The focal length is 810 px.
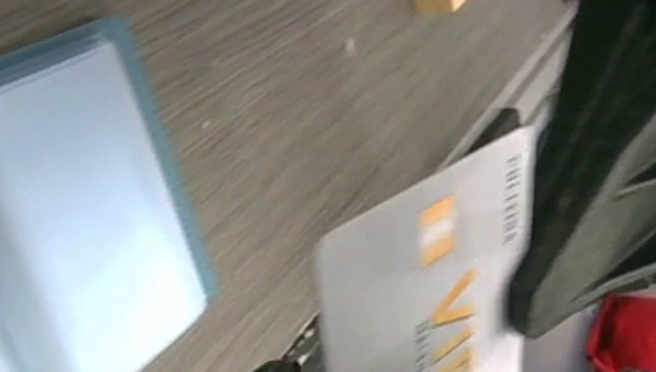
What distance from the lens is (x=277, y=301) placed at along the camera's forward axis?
1.154ft

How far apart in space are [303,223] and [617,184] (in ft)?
0.71

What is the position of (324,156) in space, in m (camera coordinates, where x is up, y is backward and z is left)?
(0.013, -0.381, 0.000)

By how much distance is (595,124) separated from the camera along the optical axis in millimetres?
162

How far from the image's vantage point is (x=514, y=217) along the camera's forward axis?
152 millimetres

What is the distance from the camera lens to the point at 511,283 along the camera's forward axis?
158mm

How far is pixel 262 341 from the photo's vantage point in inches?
13.51

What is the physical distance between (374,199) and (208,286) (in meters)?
0.14

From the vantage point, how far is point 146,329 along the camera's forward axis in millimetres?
270

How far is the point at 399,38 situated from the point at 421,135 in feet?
0.19

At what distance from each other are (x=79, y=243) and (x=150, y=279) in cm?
3.0

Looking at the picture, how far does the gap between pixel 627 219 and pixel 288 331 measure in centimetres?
21.1

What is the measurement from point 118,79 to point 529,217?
14.9 cm

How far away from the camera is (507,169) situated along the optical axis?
0.14m

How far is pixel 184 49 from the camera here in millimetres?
305

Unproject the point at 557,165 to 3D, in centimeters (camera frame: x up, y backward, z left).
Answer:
(0.4, -16.2, -4.7)

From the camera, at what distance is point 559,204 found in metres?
0.16

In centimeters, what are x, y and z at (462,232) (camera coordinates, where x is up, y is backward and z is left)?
(-0.8, -14.0, -2.4)
